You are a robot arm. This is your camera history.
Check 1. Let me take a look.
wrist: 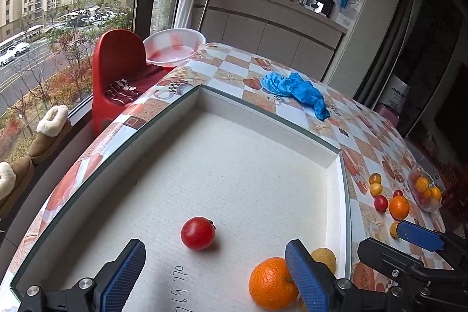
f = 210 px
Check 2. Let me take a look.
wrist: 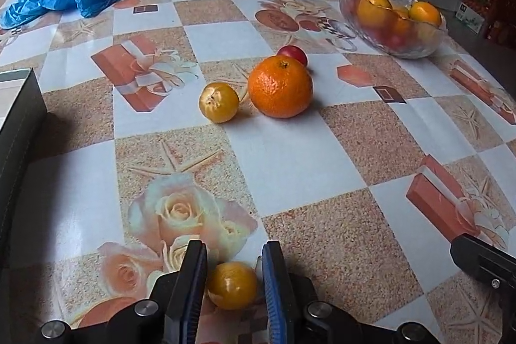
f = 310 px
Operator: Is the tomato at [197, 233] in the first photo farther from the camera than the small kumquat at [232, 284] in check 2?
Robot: yes
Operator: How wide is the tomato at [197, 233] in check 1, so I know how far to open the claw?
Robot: 0.9 inches
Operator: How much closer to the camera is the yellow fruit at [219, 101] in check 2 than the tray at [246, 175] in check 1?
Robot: 1.7 inches
